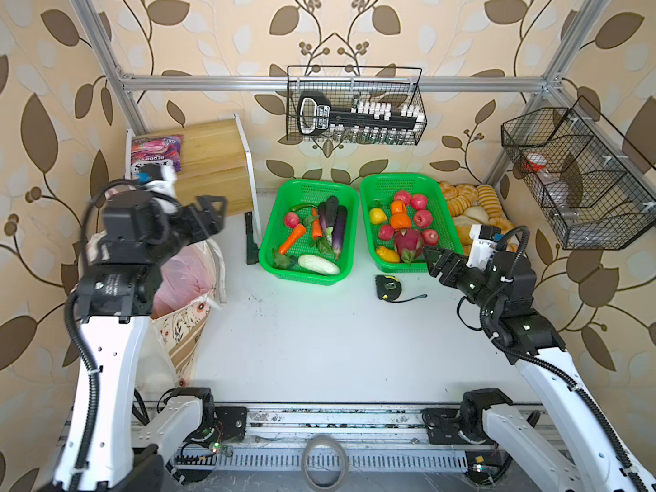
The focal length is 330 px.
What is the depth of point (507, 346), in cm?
53.0
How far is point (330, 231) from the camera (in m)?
1.049
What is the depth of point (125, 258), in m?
0.449
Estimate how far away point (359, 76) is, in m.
0.930
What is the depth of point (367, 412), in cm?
78.2
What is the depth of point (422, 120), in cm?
84.5
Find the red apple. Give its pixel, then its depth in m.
(423, 219), 1.071 m
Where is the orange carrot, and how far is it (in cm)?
(299, 230), 106.5 cm
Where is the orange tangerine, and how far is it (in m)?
(399, 220), 1.057 m
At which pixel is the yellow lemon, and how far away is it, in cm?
(377, 216), 109.0 cm
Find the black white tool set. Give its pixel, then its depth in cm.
(315, 115), 84.9 cm
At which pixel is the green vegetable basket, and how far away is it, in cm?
(284, 195), 112.9 cm
